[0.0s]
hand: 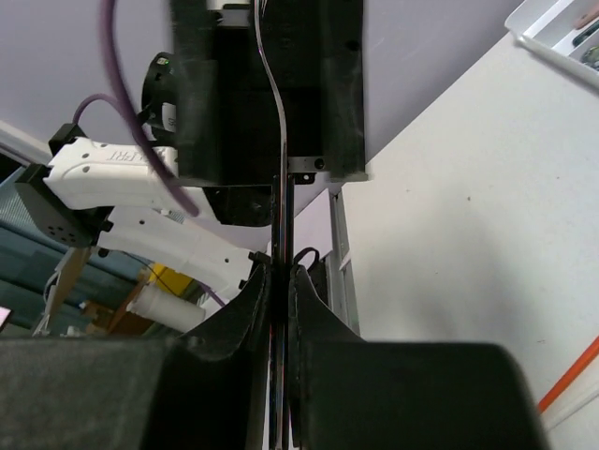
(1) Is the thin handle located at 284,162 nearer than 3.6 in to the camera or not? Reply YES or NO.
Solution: NO.
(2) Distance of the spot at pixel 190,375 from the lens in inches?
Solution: 1.7 in.
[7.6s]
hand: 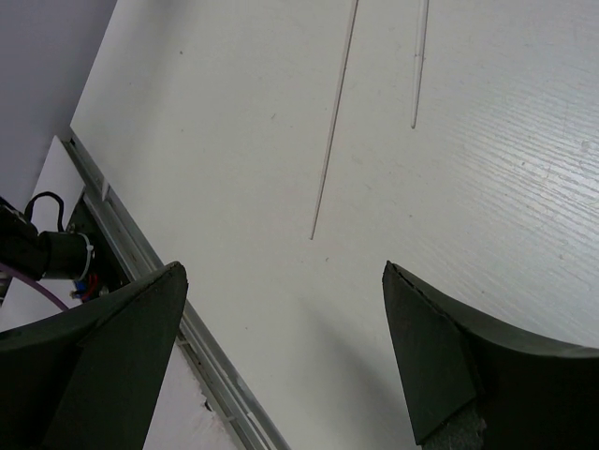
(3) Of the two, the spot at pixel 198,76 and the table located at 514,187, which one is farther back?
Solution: The spot at pixel 198,76.
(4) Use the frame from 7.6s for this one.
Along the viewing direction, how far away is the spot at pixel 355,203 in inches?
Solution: 10.8 in.
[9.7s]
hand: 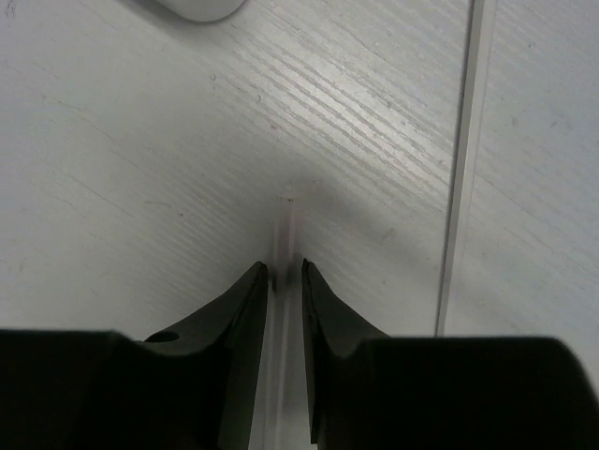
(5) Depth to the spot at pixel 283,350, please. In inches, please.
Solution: 6.1 in.
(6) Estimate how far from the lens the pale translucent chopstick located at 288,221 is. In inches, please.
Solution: 5.6 in.
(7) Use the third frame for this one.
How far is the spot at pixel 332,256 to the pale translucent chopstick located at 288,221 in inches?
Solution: 0.9 in.
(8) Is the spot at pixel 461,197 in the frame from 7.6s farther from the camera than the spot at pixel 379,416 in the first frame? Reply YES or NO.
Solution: YES.
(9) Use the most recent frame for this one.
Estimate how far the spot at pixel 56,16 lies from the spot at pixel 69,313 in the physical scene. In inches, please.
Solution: 4.5 in.
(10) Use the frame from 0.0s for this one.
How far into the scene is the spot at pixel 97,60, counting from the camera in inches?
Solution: 24.3 in.
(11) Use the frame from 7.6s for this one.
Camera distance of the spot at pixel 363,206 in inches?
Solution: 10.6 in.
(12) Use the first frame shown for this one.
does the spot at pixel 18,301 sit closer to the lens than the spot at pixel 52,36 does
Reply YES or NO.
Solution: NO.
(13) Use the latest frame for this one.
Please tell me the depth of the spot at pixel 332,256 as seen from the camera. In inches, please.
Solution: 5.7 in.
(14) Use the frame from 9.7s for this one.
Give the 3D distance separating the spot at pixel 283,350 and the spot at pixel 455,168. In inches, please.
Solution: 3.9 in.
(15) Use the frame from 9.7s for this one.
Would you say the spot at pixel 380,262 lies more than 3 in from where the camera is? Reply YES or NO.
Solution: YES.
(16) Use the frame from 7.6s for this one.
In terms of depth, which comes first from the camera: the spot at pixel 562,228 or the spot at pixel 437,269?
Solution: The spot at pixel 562,228.
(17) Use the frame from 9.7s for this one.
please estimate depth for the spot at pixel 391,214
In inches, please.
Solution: 5.6 in.
